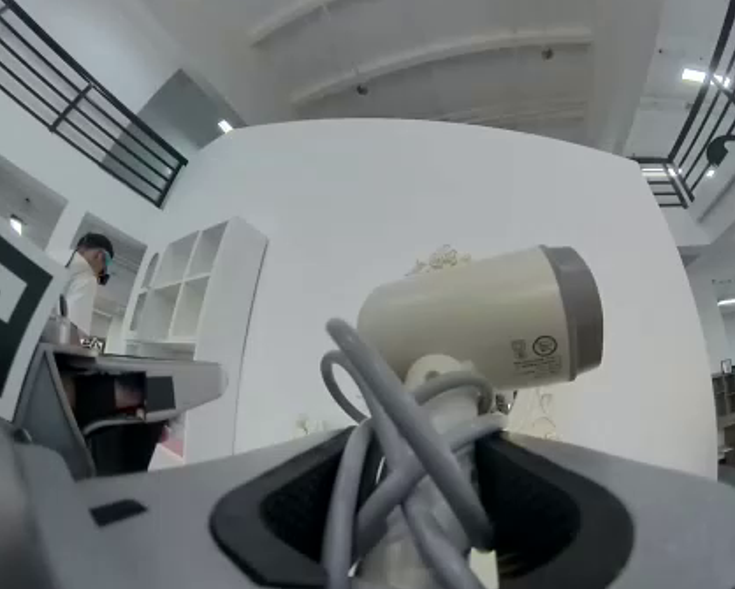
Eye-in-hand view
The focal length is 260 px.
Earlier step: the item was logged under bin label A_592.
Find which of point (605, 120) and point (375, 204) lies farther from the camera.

point (605, 120)

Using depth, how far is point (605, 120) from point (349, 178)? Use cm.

477.1

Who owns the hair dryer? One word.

Unknown

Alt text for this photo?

A wrist-camera view of a cream hair dryer with its grey cord wrapped around the handle, held in front of a white wall.

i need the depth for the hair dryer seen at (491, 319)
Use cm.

10.9

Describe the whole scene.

A gripper with black pads holds a cream hair dryer wrapped in its grey cord, in a bright indoor space with a tall white wall. White shelving stands to the left, near a person in a dark cap and light top. Black railings run along an upper level on both sides.

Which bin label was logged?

Bin label A_592.

